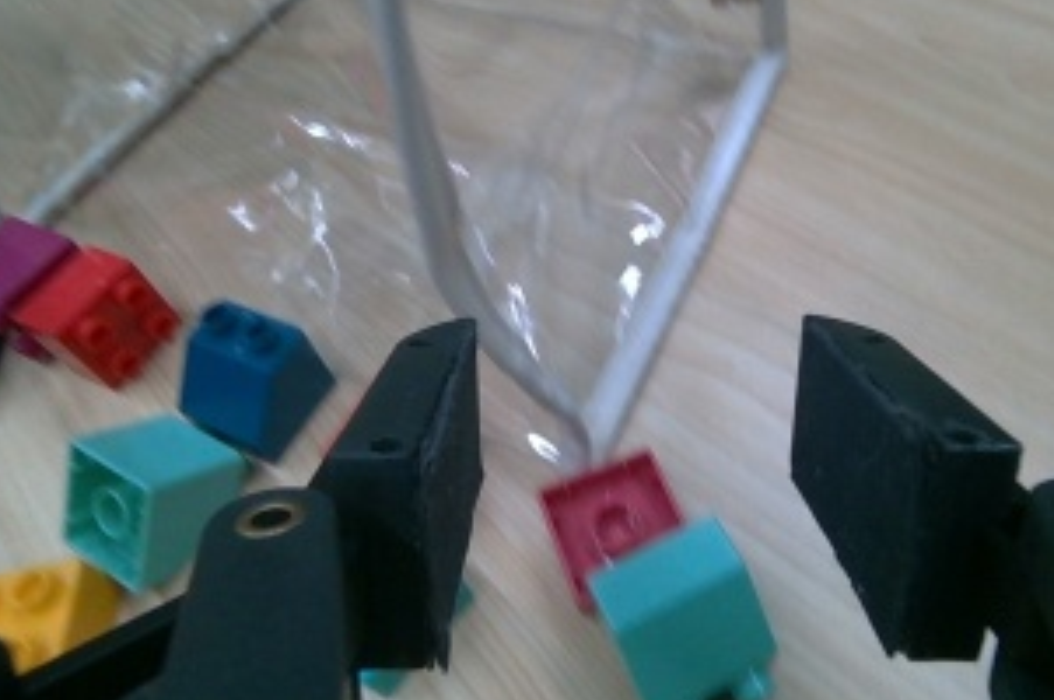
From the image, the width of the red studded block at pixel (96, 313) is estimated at 3.7 centimeters.
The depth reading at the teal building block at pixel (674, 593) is 15.5 centimeters.
